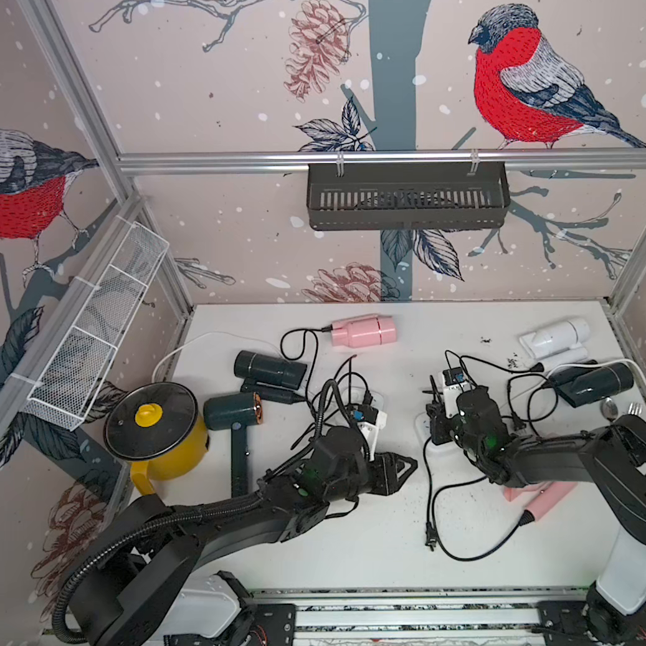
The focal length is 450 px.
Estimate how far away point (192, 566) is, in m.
0.440
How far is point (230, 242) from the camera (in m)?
1.123
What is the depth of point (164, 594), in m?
0.429
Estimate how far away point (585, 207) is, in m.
1.055
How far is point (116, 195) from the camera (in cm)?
97.6
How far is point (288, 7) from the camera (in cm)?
77.3
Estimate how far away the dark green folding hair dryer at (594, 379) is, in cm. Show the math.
Edges: (557, 391), (630, 367)
Physical size ≈ 17.7 cm
Apparent size = √((630 - 557)² + (391 - 367)²) = 77 px
Distance = focal length · physical size / apparent size = 450 · 17.7 / 77 = 103.4 cm
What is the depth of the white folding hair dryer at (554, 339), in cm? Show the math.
Edges: (518, 339), (589, 339)
Physical size ≈ 17.2 cm
Apparent size = 589 - 518 = 71 px
Distance = focal length · physical size / apparent size = 450 · 17.2 / 71 = 109.0 cm
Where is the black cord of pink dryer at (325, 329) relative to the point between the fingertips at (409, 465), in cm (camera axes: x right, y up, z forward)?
-19.1, 25.9, 32.5
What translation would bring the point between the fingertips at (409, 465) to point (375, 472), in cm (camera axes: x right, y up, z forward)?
-6.2, 1.2, -8.4
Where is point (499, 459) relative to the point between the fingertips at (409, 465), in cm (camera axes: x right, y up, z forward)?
13.3, 4.2, -11.7
